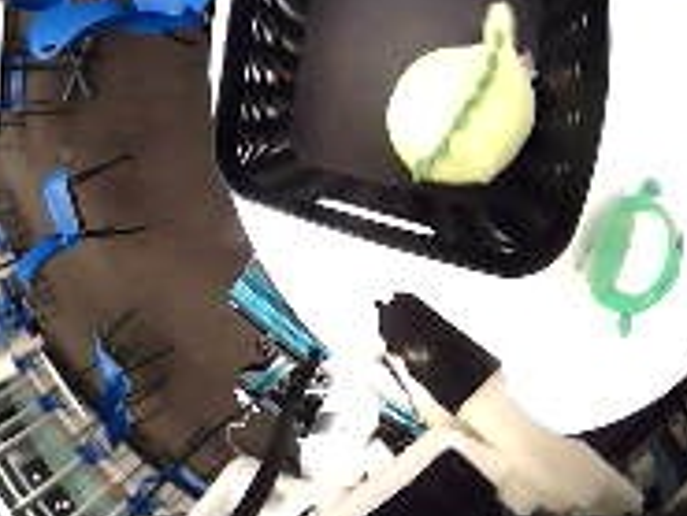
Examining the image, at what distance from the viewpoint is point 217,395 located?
6.976 ft

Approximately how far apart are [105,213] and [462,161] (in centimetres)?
251.2

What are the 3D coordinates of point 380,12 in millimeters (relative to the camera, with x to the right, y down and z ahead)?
(54, -260, 236)

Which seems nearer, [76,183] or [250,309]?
[250,309]

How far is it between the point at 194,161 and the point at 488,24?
154.0cm

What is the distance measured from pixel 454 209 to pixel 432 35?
0.605 feet

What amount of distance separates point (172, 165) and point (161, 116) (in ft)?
1.01

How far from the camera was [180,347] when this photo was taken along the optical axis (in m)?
2.02

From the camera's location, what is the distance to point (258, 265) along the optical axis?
0.51 m

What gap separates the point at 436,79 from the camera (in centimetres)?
18.5

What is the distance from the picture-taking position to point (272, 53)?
0.23 metres

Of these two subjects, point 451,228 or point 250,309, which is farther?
point 250,309

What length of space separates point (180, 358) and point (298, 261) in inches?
90.60

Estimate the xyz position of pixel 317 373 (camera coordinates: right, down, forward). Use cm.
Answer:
(-4.5, 23.0, 54.7)

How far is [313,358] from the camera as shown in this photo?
0.53m

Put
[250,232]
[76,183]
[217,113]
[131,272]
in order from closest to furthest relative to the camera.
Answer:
[217,113], [250,232], [76,183], [131,272]

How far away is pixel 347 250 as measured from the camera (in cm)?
36.9

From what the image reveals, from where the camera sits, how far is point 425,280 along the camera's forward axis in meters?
0.36

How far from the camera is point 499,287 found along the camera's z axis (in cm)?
33.4

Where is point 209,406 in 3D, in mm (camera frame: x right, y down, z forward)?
(-1147, 1408, 2252)

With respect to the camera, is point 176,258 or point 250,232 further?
point 176,258

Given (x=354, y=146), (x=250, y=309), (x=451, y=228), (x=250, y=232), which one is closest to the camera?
(x=451, y=228)

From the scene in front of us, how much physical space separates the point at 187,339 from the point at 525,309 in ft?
7.29
